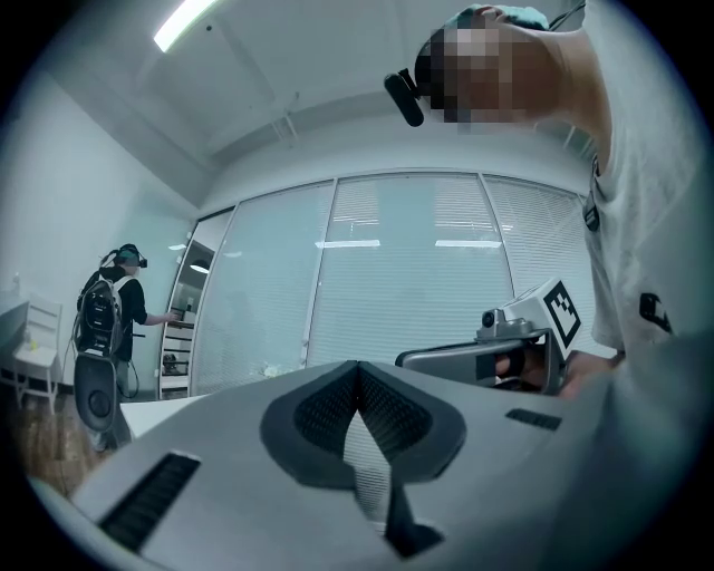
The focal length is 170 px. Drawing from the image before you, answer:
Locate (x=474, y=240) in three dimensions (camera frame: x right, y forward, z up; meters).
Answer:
(0.661, 0.832, 0.245)

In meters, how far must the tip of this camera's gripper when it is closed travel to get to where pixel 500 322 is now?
0.144

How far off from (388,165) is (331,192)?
0.485 m

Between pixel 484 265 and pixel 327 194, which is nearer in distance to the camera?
pixel 484 265

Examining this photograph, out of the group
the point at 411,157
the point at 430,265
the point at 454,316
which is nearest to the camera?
the point at 454,316

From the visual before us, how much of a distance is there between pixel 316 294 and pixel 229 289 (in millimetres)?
766

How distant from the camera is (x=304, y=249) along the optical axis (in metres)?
1.047

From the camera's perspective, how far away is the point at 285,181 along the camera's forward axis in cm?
132.0

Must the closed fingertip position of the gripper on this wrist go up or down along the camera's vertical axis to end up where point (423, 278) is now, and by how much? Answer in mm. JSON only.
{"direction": "up", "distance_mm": 79}

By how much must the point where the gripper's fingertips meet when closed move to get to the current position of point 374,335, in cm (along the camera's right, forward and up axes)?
(7.0, 68.6, -20.0)

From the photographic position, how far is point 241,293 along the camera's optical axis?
1058 millimetres

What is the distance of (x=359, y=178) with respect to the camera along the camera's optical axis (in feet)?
3.807

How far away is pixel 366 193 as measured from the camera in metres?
1.097

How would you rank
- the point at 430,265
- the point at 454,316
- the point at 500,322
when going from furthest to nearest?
the point at 430,265 > the point at 454,316 > the point at 500,322

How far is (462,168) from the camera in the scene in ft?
3.245

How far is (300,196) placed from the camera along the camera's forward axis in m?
1.232

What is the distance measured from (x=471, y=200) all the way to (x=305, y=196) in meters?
1.207

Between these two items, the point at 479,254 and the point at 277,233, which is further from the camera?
the point at 277,233

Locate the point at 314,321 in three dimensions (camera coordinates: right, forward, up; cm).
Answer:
(-23.9, 88.0, -20.9)

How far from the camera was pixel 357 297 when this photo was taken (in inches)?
34.45

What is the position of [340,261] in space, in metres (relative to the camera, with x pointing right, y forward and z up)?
(-0.101, 0.962, 0.126)

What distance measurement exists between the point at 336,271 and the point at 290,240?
44.1 cm

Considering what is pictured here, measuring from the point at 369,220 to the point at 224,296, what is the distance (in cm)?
120.3

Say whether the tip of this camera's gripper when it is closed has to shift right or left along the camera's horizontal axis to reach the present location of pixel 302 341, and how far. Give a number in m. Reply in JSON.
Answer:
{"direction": "left", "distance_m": 0.305}

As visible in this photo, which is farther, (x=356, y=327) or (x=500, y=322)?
(x=356, y=327)

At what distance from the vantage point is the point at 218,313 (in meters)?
1.058

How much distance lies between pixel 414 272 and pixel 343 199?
72.9cm
